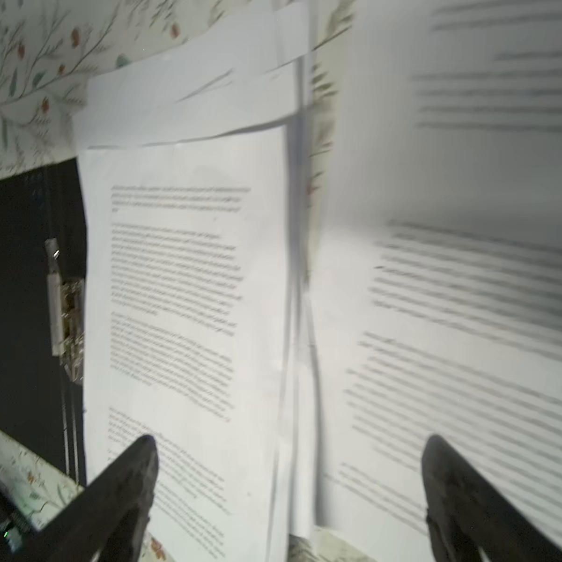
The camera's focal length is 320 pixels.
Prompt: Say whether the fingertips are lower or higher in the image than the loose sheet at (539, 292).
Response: Lower

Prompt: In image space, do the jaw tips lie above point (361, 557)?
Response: Yes

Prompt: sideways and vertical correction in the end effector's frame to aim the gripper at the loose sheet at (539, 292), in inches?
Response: Right: 4.0 inches; up: 0.9 inches

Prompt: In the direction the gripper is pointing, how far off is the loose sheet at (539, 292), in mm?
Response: 49 millimeters

